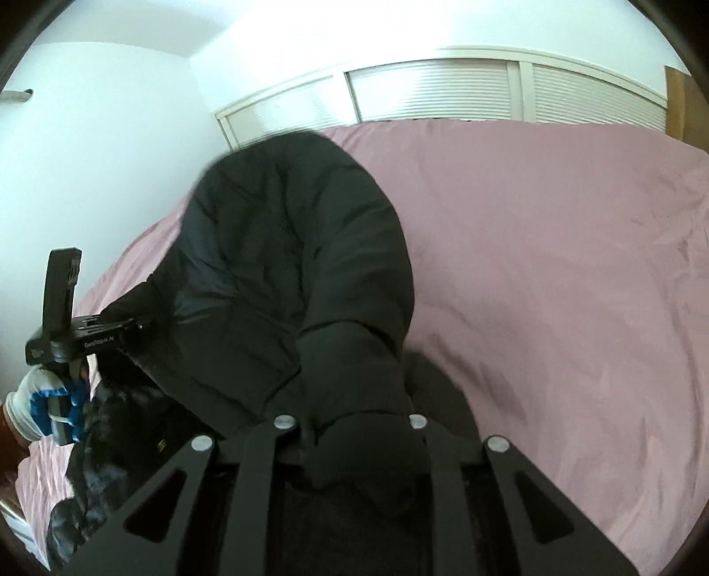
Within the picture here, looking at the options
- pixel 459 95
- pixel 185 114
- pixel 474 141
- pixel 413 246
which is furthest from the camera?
pixel 185 114

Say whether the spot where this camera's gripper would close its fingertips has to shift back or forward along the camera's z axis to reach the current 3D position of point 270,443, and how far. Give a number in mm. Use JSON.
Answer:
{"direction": "back", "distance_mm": 58}

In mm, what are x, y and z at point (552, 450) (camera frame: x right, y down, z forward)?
(179, 135, 164)

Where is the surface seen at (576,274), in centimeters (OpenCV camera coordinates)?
(29.2, -3.1, 26.2)

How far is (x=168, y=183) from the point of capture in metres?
1.07

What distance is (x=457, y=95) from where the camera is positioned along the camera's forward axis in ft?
2.52

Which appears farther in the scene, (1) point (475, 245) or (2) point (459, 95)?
(2) point (459, 95)

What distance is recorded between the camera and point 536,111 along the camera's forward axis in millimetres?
648

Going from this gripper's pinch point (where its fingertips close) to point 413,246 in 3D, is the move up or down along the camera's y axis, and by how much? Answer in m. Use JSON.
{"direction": "up", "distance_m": 0.112}

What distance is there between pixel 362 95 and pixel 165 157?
3.312 feet

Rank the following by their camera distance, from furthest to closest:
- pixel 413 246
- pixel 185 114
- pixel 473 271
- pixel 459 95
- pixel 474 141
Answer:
pixel 185 114 > pixel 459 95 > pixel 474 141 > pixel 413 246 > pixel 473 271

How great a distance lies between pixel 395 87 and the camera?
84.1cm

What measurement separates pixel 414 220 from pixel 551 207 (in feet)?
0.80

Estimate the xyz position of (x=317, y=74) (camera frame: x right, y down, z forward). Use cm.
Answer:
(-14.4, -95.8, 86.4)

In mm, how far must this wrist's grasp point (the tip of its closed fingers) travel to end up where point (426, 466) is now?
70

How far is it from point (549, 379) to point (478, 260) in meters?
0.18

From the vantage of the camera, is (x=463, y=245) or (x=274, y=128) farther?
(x=274, y=128)

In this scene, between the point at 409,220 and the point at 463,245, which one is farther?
the point at 409,220

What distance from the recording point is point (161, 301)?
26.1 centimetres

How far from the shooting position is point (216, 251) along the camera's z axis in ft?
0.82

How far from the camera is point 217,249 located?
0.816ft

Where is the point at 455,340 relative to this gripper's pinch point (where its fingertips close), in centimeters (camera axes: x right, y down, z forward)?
(11.0, 0.9, 14.4)

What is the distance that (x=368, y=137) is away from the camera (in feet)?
2.38

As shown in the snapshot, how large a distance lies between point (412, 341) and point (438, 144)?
541mm

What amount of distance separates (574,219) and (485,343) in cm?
28.0

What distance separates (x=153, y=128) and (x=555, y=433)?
5.533 feet

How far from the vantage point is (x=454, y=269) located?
0.33 m
